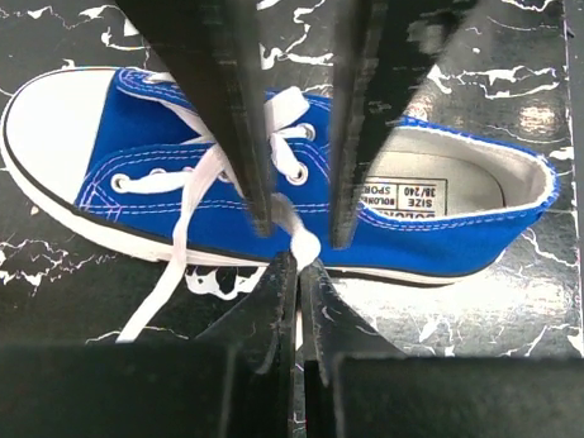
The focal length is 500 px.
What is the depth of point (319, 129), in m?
0.208
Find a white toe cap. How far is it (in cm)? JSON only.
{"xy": [50, 125], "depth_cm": 23.0}
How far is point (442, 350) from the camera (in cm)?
24.4
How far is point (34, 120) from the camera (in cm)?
23.1
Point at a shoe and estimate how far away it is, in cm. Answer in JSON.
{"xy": [107, 147], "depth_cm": 22.7}
